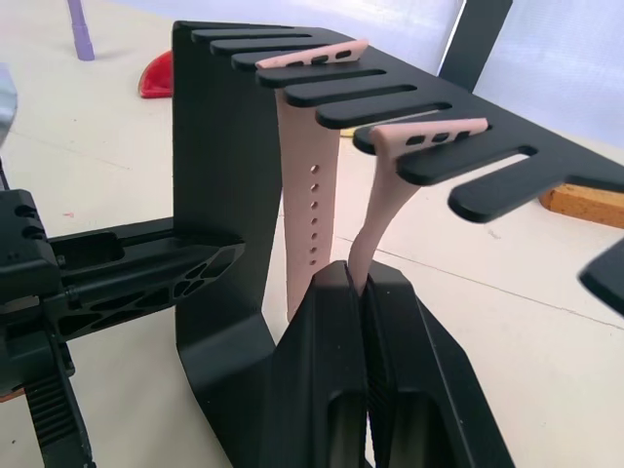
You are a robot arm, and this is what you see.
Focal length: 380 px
Q1. What's the depth to the strap at (374, 210)?
A1. ~3 in

Q2. what depth is the point at (195, 355) at
A2. ~8 in

Q3. What distance is there between the point at (513, 300) and the strap at (374, 210)?
A3. ~11 in

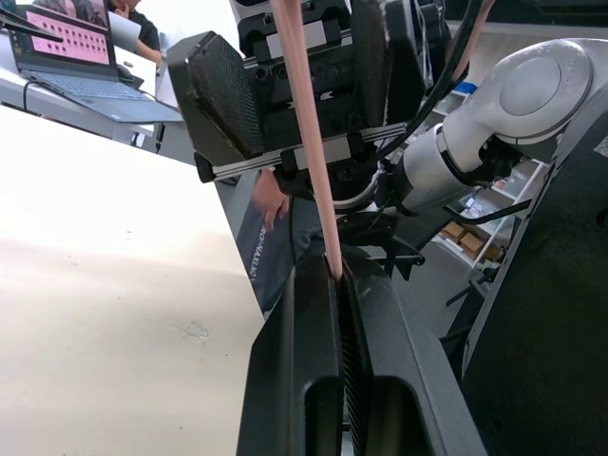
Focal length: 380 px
Q4. What's the depth to the pale pink strap at (304, 124)?
A4. ~3 in

Q5. what depth is the point at (127, 111) at
A5. ~34 in

Q6. What distance is there between the pale pink strap at (304, 124) and the point at (181, 175)?
A6. ~23 in

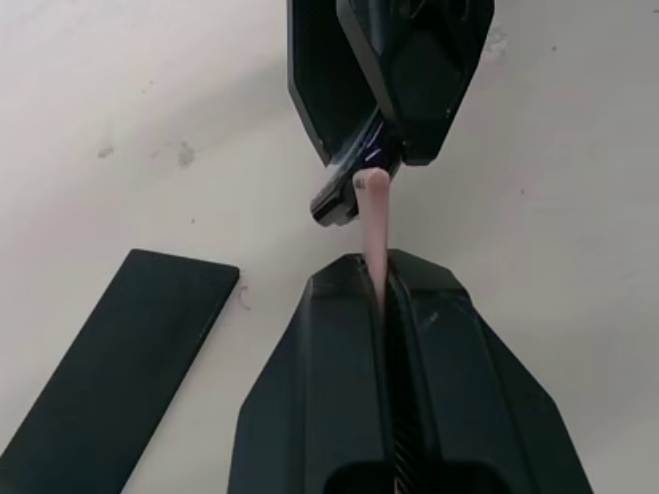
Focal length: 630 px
Q7. What's the depth to the pale pink strap at (369, 212)?
A7. ~4 in

Q8. what depth is the point at (428, 69) at
A8. ~4 in

Q9. What distance is there between the pale pink strap at (369, 212) and the point at (552, 475)?
A9. ~2 in

